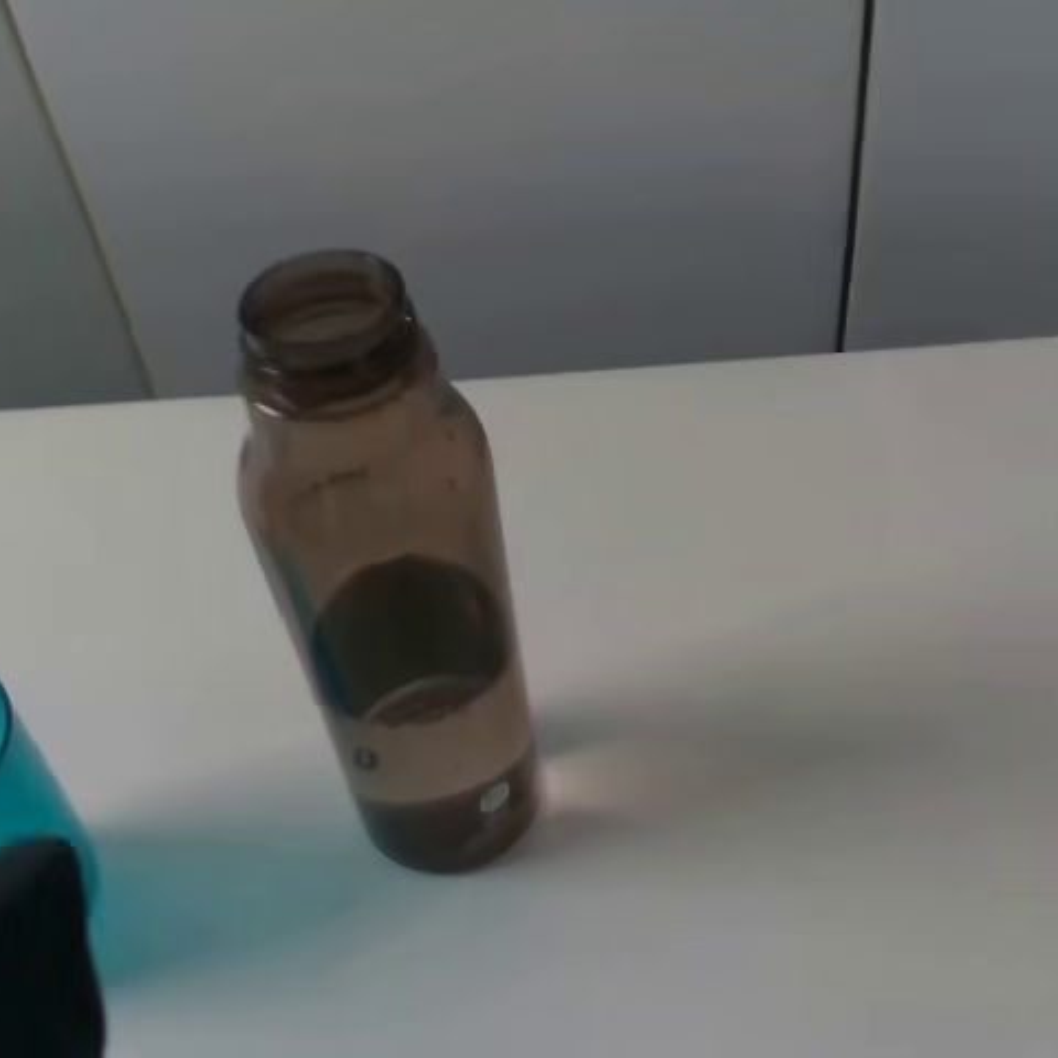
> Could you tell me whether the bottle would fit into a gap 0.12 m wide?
yep
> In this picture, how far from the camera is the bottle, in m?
0.317 m
